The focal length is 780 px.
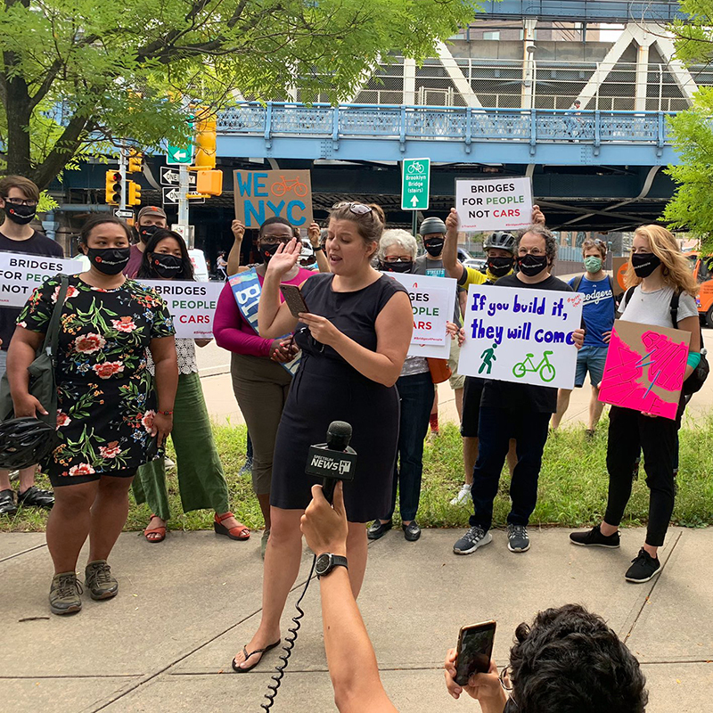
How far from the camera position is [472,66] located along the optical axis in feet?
133

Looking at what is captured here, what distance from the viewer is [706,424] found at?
858cm

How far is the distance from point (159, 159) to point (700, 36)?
2859 cm

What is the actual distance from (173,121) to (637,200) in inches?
1147

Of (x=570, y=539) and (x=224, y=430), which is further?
(x=224, y=430)

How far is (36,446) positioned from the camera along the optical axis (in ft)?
12.0

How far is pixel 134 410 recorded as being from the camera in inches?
159

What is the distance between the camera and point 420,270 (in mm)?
6227

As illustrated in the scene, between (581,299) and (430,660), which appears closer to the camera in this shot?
(430,660)

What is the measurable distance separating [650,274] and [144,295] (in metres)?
2.85

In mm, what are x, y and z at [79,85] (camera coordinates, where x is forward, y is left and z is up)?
(5672, 2013, 1974)

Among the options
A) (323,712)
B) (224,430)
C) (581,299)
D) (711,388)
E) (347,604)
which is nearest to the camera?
(347,604)

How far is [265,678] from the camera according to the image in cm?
330

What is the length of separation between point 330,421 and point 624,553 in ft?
8.01

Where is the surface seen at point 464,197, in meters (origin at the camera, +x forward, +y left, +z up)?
(5.90, -0.82, 1.20)

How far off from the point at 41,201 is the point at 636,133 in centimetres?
2346

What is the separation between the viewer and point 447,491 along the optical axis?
19.9ft

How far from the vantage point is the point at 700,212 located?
6.69m

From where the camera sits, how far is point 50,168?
6445mm

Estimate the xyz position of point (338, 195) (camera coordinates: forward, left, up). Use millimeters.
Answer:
(34281, 803, 7074)

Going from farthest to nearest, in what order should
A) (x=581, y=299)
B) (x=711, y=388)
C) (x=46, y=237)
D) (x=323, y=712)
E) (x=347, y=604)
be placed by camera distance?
(x=711, y=388), (x=46, y=237), (x=581, y=299), (x=323, y=712), (x=347, y=604)

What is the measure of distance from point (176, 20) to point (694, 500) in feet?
16.2

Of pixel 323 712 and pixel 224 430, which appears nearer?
pixel 323 712
